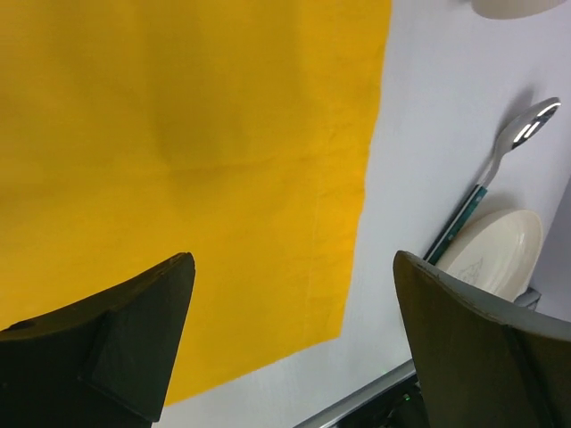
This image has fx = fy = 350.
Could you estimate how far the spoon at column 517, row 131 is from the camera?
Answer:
31.5 centimetres
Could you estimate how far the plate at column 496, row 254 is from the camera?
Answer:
42.4 centimetres
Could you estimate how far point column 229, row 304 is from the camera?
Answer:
25.0 centimetres
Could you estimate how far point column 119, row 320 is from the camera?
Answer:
8.7 centimetres
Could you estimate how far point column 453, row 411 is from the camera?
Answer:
9.3 centimetres
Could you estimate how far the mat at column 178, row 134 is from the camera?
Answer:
17.9 centimetres
